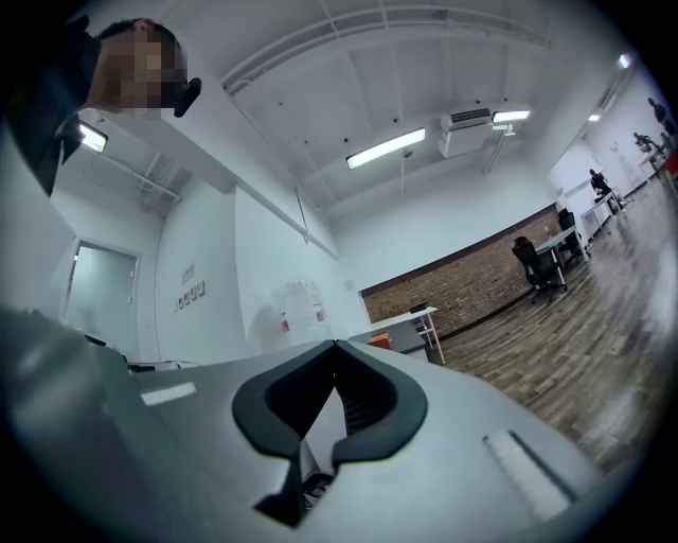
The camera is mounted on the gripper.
(1) Does the surface at (447, 216) sit beyond the 2 m mark from the camera?
Solution: yes
(2) From where this photo was taken, how far away is the surface at (280, 155)? Answer in meters.
Solution: 1.89 m
(3) What distance separates the surface at (264, 318) from the camera? Answer in meters.
Solution: 0.84 m
